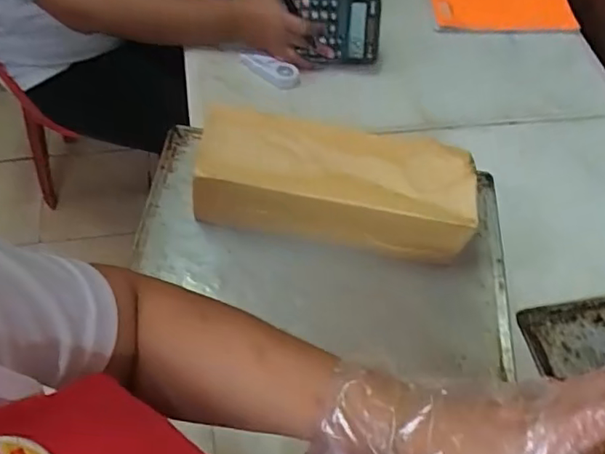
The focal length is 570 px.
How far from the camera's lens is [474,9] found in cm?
101.5

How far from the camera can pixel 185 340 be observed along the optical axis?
361 mm

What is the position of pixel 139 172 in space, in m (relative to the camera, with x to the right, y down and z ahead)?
(-0.457, -0.154, 1.582)

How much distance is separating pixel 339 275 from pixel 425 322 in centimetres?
11.3

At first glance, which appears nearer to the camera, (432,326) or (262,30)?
(432,326)

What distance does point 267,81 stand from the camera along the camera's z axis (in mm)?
850

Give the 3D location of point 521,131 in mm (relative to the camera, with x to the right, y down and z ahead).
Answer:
(325, -143, 856)

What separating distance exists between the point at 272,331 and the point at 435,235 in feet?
1.11

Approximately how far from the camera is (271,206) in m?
0.64

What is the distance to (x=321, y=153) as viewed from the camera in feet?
2.15

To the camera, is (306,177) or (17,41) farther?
(17,41)

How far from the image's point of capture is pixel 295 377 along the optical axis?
358mm

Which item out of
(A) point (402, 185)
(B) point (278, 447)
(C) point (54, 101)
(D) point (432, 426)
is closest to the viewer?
(D) point (432, 426)

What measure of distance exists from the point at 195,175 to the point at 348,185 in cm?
17.2

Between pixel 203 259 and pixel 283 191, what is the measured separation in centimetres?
13.1

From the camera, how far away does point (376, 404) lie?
0.34 m

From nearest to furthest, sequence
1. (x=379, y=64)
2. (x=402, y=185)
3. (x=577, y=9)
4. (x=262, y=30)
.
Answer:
(x=402, y=185) → (x=262, y=30) → (x=379, y=64) → (x=577, y=9)

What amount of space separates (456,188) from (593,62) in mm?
417

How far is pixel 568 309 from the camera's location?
2.299 feet

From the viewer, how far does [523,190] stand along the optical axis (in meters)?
0.80

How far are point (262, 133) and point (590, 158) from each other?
49.9cm

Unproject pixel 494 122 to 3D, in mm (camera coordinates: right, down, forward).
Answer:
(287, -157, 859)

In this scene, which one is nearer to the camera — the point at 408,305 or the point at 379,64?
the point at 408,305
